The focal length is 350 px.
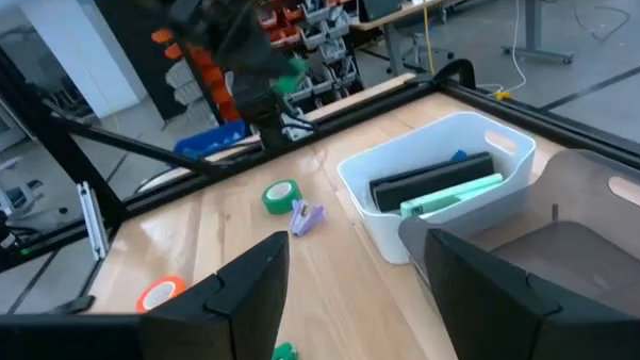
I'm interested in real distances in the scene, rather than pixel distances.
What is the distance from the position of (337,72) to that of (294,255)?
2.070 m

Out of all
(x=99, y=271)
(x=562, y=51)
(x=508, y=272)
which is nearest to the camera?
(x=508, y=272)

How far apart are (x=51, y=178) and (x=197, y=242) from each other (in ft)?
12.493

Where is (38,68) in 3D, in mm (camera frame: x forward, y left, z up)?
(4456, 3621, 1433)

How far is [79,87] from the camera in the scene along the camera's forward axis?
4568 millimetres

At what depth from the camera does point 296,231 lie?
18.74 inches

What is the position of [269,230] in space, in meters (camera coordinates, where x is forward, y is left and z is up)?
(0.516, 0.074, -0.076)

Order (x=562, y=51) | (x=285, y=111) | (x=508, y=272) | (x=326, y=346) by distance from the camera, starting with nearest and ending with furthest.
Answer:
(x=508, y=272) < (x=326, y=346) < (x=285, y=111) < (x=562, y=51)

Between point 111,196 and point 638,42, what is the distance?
11.225 feet

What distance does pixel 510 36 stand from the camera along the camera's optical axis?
3388 millimetres

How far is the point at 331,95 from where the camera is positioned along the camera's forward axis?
2340 millimetres

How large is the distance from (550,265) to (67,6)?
17.981ft

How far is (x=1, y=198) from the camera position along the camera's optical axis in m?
2.790

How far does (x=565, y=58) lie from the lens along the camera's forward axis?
2.581m

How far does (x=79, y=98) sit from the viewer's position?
474.0 centimetres

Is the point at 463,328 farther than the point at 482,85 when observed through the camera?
No

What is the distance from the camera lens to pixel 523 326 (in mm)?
61

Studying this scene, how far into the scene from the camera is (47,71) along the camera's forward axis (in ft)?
14.720

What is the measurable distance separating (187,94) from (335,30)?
4.249ft

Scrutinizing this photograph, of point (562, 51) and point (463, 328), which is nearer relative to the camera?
point (463, 328)

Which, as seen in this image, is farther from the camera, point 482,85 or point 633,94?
point 482,85

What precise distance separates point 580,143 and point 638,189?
0.160 m

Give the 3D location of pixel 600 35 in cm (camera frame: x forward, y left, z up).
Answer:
(276.5, -227.1, 117.0)
